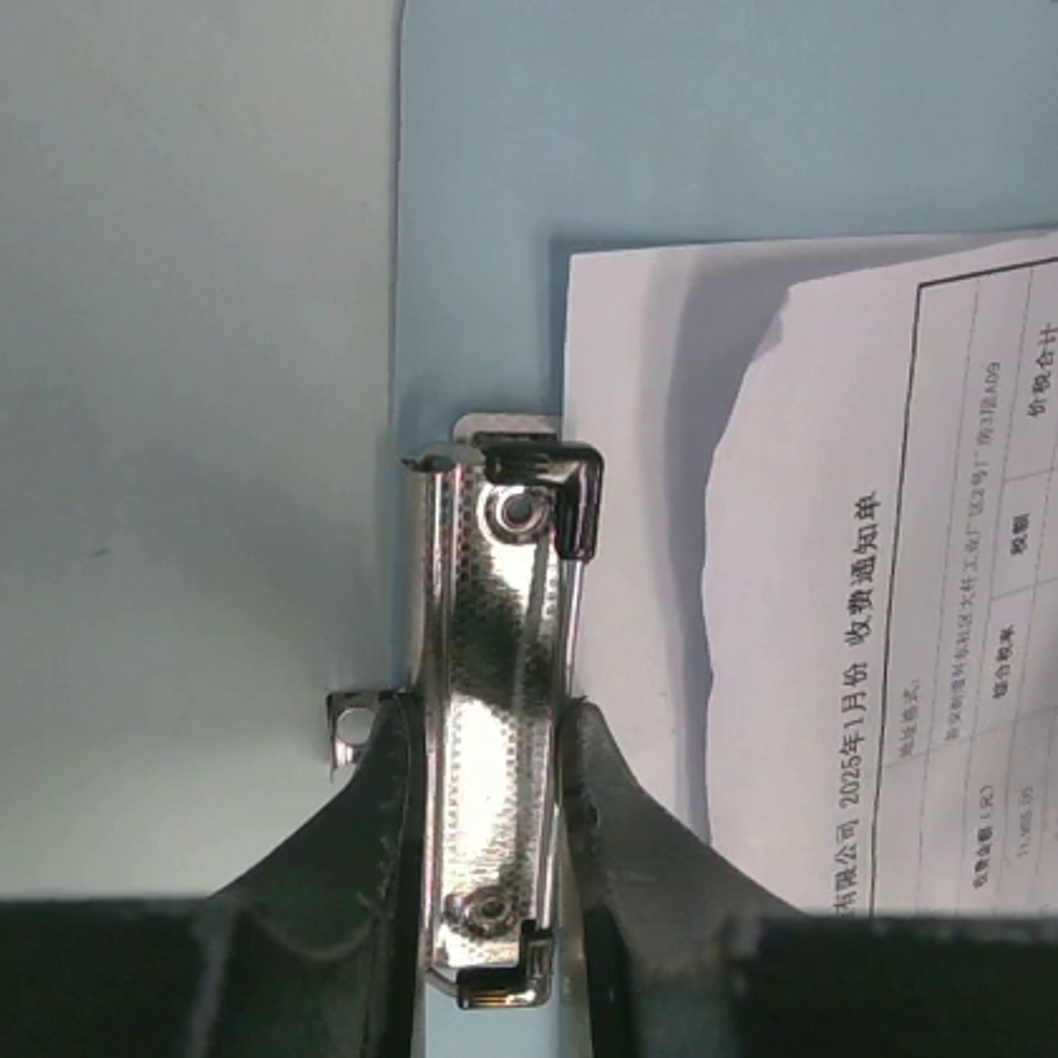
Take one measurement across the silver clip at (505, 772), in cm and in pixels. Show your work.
Real size ≈ 9.3 cm
Opposite edges: (505, 424), (505, 1006)
Size in pixels = 1006 - 424 = 582 px
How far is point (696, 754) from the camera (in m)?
0.175
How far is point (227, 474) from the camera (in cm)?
12.8
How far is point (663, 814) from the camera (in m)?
0.101
